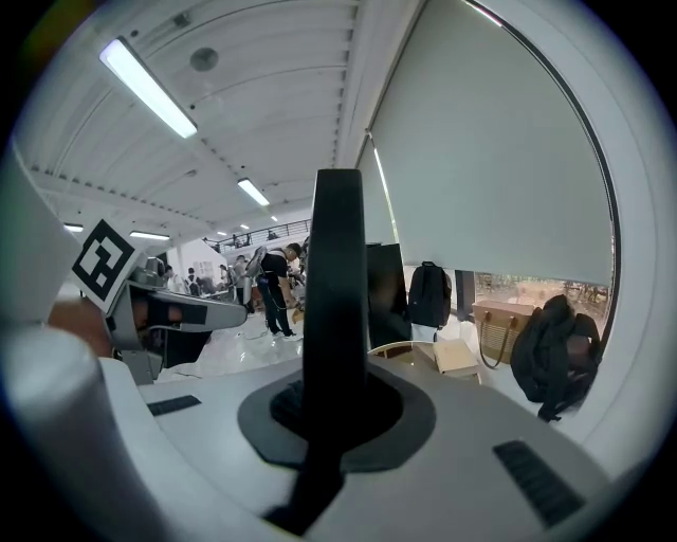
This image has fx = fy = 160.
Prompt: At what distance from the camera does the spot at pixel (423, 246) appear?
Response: 1.38 m

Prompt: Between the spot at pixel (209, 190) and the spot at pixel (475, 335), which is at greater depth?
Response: The spot at pixel (209, 190)

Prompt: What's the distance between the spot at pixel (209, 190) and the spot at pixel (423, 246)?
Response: 4.02 m

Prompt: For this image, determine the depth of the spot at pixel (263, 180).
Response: 3.08 m

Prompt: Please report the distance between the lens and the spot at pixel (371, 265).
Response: 1.35 m

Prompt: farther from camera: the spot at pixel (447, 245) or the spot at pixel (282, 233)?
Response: The spot at pixel (282, 233)

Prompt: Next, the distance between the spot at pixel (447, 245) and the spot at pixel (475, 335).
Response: 0.65 m

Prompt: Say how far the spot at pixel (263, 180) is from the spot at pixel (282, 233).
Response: 1.99 m

